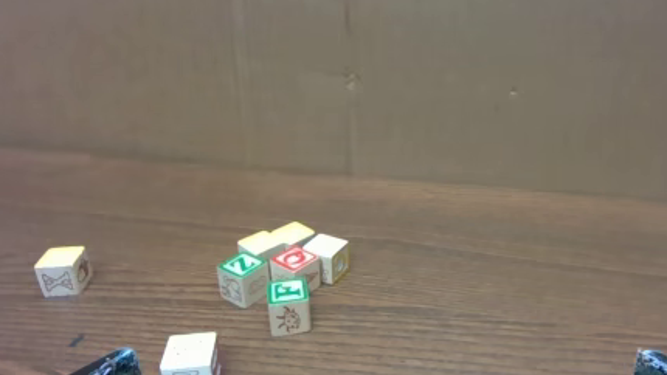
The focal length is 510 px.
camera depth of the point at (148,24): 66.8 centimetres.
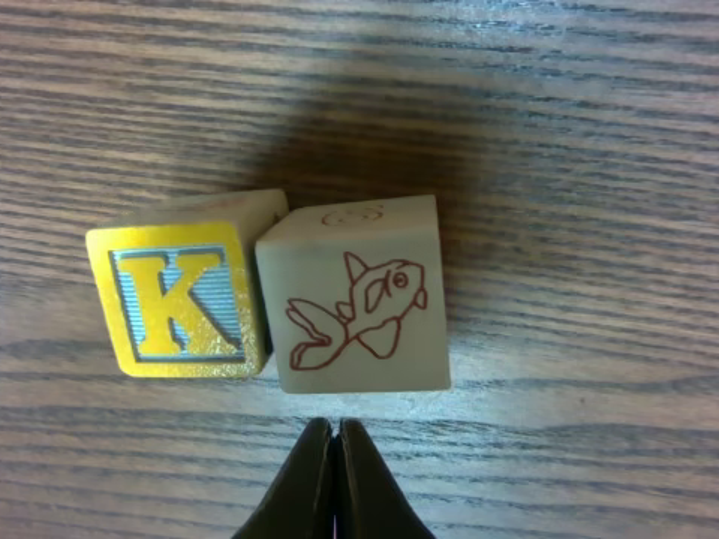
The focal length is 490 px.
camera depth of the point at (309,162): 10.5 centimetres.
